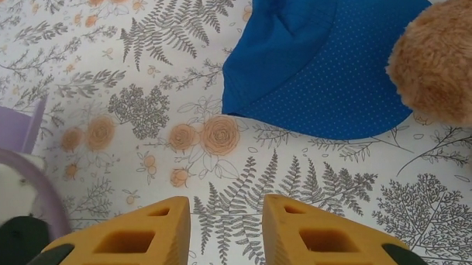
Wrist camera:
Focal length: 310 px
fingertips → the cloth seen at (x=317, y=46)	0.174 metres.
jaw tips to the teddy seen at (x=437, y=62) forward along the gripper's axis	0.075 metres.
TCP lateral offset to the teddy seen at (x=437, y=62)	0.105 metres right.
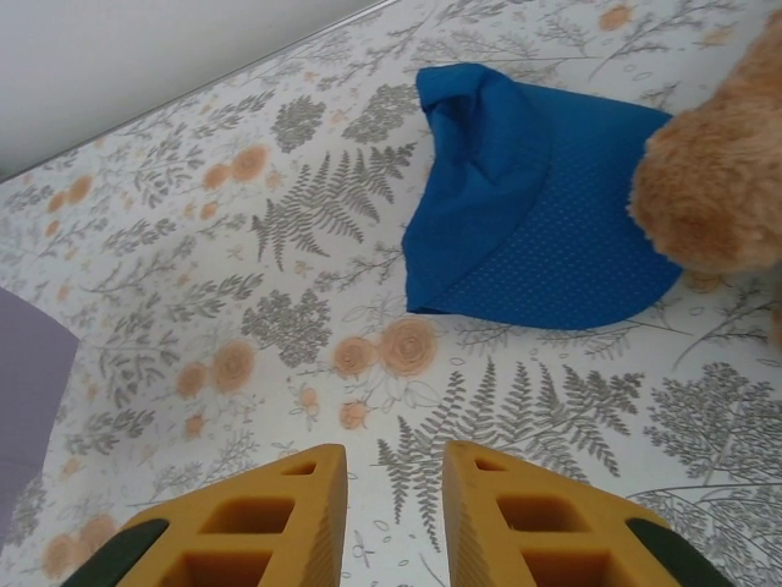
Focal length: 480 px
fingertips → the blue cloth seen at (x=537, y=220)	0.198 metres.
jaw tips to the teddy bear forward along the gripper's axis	0.099 metres.
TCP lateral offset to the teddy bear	0.114 metres right.
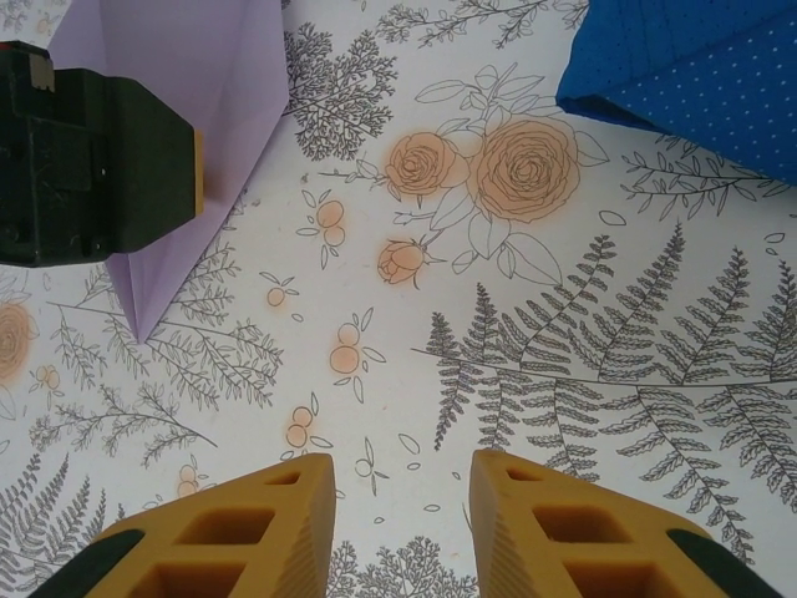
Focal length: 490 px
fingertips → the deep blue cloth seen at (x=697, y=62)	0.130 metres.
